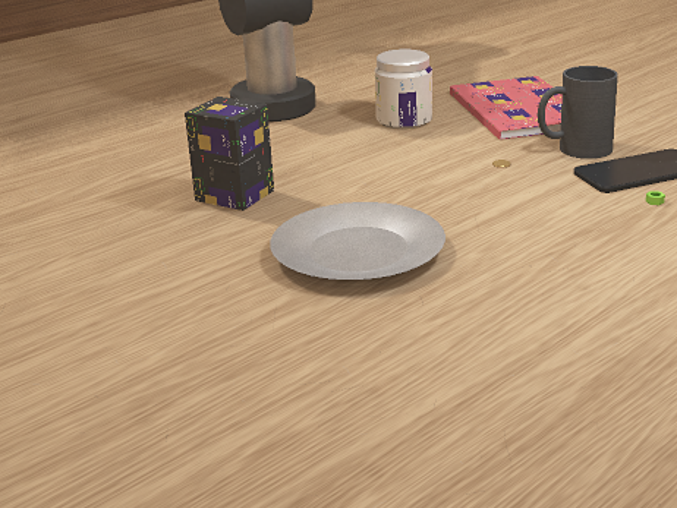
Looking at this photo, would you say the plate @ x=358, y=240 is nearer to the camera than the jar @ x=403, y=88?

Yes

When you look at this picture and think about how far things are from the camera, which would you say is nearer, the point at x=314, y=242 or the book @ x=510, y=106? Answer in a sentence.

The point at x=314, y=242 is closer.

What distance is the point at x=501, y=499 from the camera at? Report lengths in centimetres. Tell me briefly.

74.7 centimeters from the camera.

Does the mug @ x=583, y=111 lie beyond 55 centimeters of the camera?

Yes

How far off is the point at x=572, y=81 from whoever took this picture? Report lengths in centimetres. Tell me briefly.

Around 128.8 centimeters.

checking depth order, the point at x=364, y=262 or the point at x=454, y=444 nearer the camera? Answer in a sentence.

The point at x=454, y=444 is closer.

